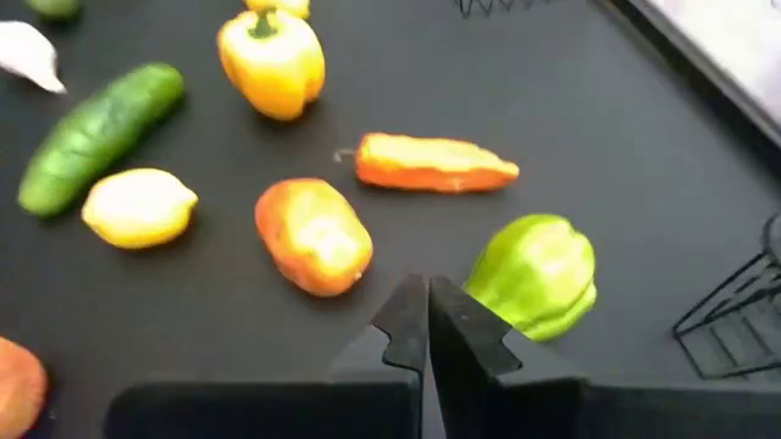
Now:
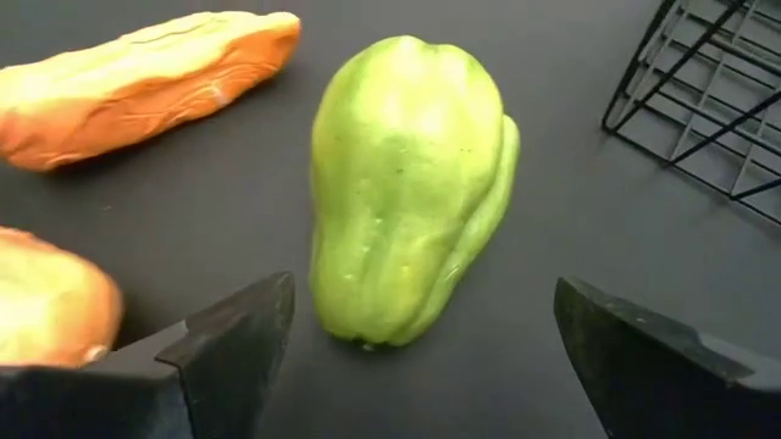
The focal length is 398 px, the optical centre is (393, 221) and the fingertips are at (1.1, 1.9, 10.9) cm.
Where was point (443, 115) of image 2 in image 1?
[559, 267]
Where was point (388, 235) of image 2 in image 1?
[498, 304]
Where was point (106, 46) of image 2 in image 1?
[422, 142]
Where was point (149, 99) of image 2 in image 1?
[425, 175]
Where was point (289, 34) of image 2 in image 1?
[510, 178]
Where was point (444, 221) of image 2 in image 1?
[526, 315]
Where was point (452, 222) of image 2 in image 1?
[530, 318]
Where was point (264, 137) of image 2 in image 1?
[466, 219]
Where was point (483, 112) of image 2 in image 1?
[580, 276]
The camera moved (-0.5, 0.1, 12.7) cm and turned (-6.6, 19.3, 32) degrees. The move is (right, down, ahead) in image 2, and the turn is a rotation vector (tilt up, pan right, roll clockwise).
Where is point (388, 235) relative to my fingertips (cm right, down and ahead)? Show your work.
Match in image 1: (498, 304)
Lens distortion: small
Without the rotation = (498, 304) rotated by (6.6, -19.3, -32) degrees = (382, 228)
Shift in y = 228 - 235 = -7 px, too small to triangulate
Depth ≈ 11.3 cm
Right of the camera = (x - centre x) × depth / focal length = (388 - 393) × 11.3 / 398 = -0.1 cm
Down from the camera = (y - centre y) × depth / focal length = (235 - 221) × 11.3 / 398 = 0.4 cm
From the fingertips = (right, down, depth) - fingertips = (-0.1, 0.4, 11.3) - (1.1, 1.9, 10.9) = (-1.2, -1.5, 0.4) cm
Would the fingertips close on that exact spot? maybe
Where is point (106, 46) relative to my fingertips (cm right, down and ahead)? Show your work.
Match in image 1: (422, 142)
Lens distortion: small
Without the rotation = (422, 142) rotated by (6.6, -19.3, -32) degrees = (226, 125)
Shift in x = 226 - 106 = 120 px
Pixels from centre = 226 - 393 = -167 px
Depth = (focal length × move right - pixels from centre × move ahead) / shift = (398 × (-0.5) - (-167) × 12.7) / 120 = (-199 - (-2120.9)) / 120 = 1921.9 / 120 = 16.0 cm
Right of the camera ≈ -11.7 cm
Down from the camera ≈ -7.1 cm
From the fingertips = (right, down, depth) - fingertips = (-11.7, -7.1, 16.0) - (1.1, 1.9, 10.9) = (-12.8, -9.0, 5.1) cm
Would the fingertips close on that exact spot? no
